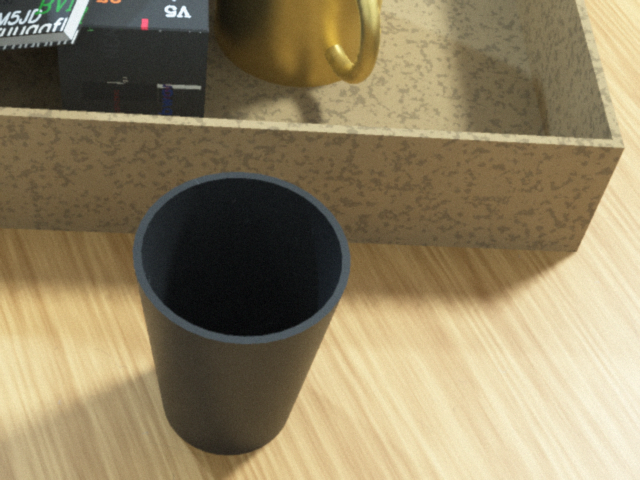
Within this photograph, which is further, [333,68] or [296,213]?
[333,68]

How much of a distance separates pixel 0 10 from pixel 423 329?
0.24 metres

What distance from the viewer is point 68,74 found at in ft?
1.77

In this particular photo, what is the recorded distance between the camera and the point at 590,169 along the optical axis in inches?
20.87

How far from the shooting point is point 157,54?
0.53 metres

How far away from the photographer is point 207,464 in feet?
1.58

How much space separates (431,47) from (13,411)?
0.31 metres

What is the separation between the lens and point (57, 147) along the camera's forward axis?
50.5 centimetres

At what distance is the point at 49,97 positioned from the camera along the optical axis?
598 millimetres

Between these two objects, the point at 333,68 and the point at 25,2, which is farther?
the point at 333,68

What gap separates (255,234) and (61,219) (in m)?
0.12

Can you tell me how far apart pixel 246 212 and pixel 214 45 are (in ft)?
0.66

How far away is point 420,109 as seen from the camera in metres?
0.62

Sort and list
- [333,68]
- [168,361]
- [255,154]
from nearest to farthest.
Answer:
[168,361] < [255,154] < [333,68]

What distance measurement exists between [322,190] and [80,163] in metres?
0.11

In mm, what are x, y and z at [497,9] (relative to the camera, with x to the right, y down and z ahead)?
(103, -134, 683)

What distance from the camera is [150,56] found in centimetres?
53.4

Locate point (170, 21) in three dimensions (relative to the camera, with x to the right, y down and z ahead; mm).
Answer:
(-67, -98, 526)

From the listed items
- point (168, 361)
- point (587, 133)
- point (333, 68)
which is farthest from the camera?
point (333, 68)

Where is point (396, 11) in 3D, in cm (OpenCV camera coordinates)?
(4.4, -13.1, 67.2)

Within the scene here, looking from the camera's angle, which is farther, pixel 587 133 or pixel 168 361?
pixel 587 133

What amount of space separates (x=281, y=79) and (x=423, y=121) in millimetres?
78

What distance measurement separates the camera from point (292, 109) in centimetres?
61.2
